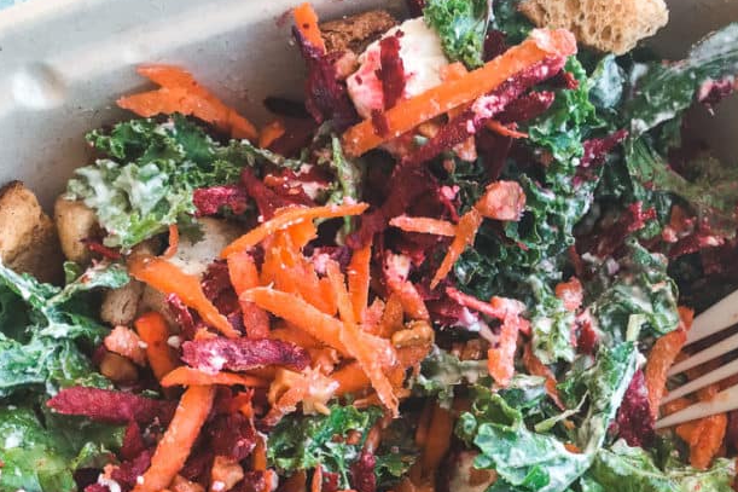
**Question:** What's the spatial distance between the crumbled cheese near 413,65 and the crouton near 600,1?
**Answer:** 4.3 cm

**Question:** need distance the shredded beet near 242,354 to the point at 693,152
**Answer:** 12.4 cm

**Question:** Tell me how far into the scene the crouton near 600,1 sits, measured from the camera.
**Answer:** 28.6 cm

**Question:** how far away is the point at 189,162 from the camera in this shot
**Answer:** 29.2 cm

**Question:** How far away from the viewer does the crumbled cheese near 413,65 sit?
**Answer:** 28.2 cm

**Question:** Estimate the camera's range to the shredded carrot near 463,88.
**Answer:** 28.1 cm

**Question:** Given 20 cm, is the shredded beet near 242,354 nearer the camera than that?
**Answer:** no

